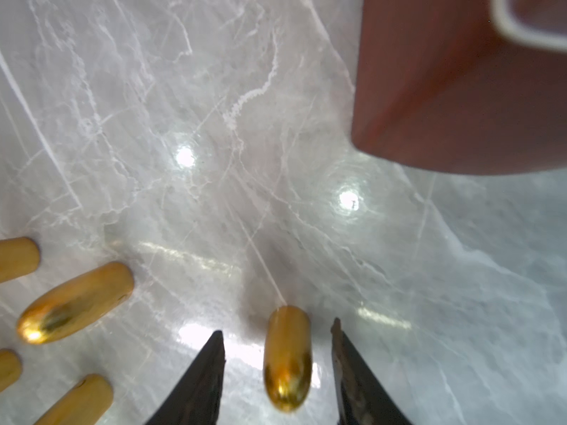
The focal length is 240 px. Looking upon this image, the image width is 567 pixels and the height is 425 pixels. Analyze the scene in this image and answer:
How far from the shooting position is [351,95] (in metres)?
0.102

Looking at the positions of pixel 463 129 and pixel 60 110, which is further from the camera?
pixel 60 110

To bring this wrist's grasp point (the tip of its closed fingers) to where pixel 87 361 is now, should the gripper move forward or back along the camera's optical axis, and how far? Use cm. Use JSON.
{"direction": "forward", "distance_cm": 2.3}

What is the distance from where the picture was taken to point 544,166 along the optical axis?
91 millimetres

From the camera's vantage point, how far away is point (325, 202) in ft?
0.347

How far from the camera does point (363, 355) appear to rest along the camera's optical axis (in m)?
0.110

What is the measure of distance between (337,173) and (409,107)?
0.043 m

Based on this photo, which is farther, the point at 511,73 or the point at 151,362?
the point at 151,362

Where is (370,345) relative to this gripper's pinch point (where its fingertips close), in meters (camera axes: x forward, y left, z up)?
(0.013, -0.041, -0.007)

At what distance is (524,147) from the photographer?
71mm

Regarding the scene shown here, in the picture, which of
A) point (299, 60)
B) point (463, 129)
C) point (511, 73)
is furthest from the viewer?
point (299, 60)

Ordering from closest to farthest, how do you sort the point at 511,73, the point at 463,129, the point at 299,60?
the point at 511,73
the point at 463,129
the point at 299,60

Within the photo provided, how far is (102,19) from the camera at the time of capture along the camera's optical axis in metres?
0.106

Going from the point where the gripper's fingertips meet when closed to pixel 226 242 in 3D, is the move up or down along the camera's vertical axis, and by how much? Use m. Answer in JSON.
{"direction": "up", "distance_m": 0.036}

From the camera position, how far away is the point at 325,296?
0.357 feet

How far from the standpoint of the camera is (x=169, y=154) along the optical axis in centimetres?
10.9

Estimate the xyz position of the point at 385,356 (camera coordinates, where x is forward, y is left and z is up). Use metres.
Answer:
(0.109, -0.045, -0.060)

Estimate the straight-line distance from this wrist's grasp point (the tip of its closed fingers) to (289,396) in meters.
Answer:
0.023

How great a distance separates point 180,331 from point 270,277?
5.1cm

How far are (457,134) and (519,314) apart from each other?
86 millimetres

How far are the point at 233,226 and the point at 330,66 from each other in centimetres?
7.8

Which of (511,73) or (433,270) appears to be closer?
(511,73)

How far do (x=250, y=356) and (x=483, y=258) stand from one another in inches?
4.34

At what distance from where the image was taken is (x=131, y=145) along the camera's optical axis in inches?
4.31

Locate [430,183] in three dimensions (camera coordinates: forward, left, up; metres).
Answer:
(0.102, -0.062, 0.011)

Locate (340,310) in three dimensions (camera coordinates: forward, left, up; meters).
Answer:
(0.109, -0.026, -0.041)

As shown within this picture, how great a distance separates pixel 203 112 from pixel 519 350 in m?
0.168
